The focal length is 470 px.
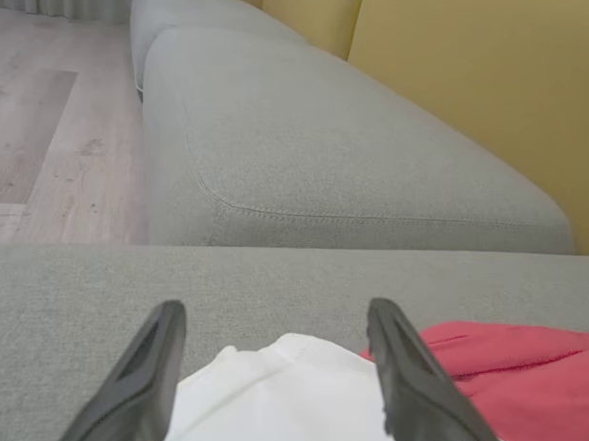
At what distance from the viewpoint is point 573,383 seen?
0.659 feet

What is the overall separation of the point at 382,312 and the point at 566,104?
80.6 cm

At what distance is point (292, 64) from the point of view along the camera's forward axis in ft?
3.40

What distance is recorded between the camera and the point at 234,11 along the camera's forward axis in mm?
1760

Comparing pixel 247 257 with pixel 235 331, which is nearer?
pixel 235 331

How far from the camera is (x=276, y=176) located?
1.788 feet

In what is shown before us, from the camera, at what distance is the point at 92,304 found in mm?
254

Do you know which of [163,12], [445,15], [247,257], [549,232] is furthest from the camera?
[163,12]

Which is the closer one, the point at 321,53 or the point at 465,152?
the point at 465,152

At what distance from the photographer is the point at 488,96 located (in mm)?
933

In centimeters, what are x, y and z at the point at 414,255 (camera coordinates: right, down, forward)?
(10.2, 3.1, 40.3)

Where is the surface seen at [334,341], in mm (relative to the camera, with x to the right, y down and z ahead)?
(23, 68, 258)

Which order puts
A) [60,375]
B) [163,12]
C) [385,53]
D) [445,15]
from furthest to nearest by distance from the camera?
1. [163,12]
2. [385,53]
3. [445,15]
4. [60,375]

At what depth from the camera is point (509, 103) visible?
88.3 cm

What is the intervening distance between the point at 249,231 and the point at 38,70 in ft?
6.18

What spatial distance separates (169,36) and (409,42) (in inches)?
24.03

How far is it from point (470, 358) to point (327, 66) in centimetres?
98.7

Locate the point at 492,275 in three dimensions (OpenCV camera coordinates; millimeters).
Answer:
(159, 45, 379)

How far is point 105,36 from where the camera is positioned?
2.81 metres

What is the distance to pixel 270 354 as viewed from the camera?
0.20 metres

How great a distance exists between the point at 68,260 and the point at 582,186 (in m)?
0.72

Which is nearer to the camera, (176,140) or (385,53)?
(176,140)

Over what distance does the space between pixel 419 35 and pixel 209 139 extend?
0.77 metres
